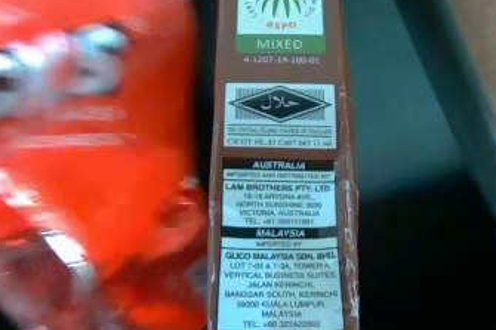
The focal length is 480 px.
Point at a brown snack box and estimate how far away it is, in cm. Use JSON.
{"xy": [283, 187], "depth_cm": 7.5}
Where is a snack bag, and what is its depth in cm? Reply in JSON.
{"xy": [3, 67], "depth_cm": 12.4}
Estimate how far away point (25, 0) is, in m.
0.120
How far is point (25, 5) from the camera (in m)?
0.121
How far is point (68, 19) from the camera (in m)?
0.121
